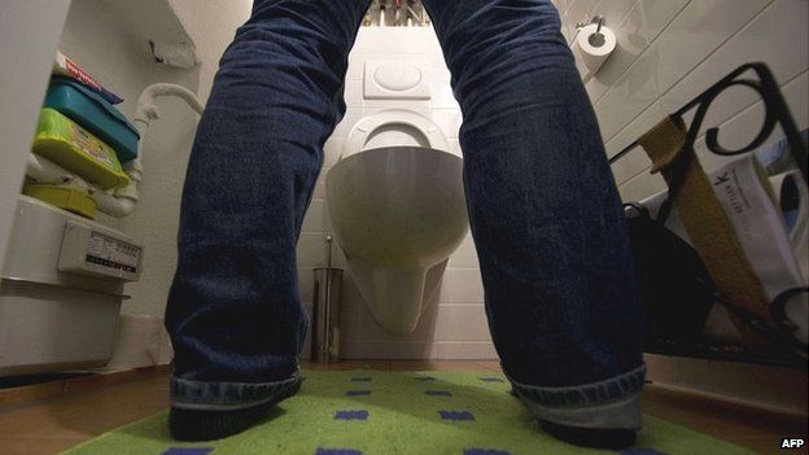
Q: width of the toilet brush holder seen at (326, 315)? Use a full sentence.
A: The toilet brush holder seen at (326, 315) has a width of 0.07 meters.
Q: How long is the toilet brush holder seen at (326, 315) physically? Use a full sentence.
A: The object referred to as the toilet brush holder seen at (326, 315) is roughly 0.27 meters long.
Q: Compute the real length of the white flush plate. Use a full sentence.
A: The true length of the white flush plate, not its pixel size, is 0.23 meters.
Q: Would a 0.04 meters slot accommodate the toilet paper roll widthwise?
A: No.
